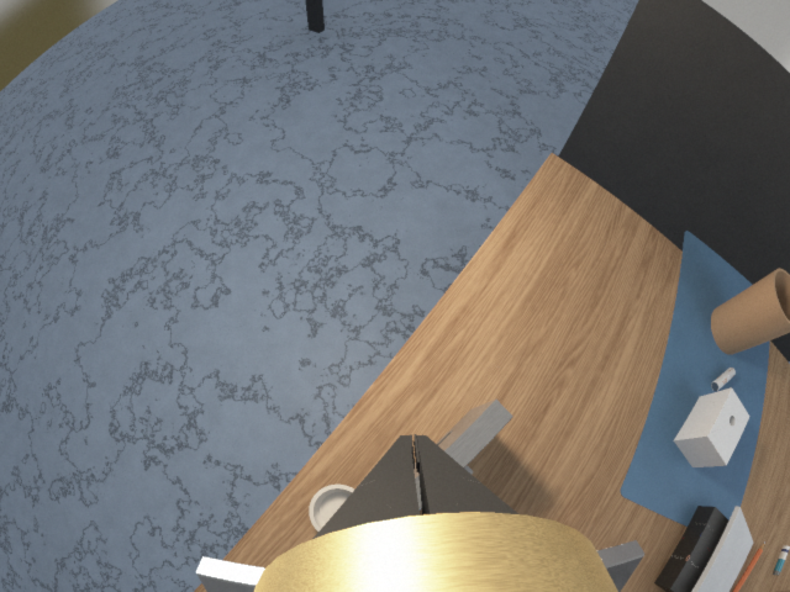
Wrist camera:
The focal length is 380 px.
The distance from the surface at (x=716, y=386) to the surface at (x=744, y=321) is 9.5 cm.
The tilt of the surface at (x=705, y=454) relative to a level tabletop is 90 degrees.
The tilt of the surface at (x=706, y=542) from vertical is 89 degrees.
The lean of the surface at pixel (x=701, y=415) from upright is 0 degrees.
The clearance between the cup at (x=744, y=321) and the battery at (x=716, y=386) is 2.2 cm.
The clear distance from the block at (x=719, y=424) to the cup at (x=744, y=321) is 8.9 cm.
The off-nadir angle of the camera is 22 degrees.
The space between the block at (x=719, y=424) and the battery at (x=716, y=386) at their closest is 2.6 cm.
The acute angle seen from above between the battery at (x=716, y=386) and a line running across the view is 19 degrees.
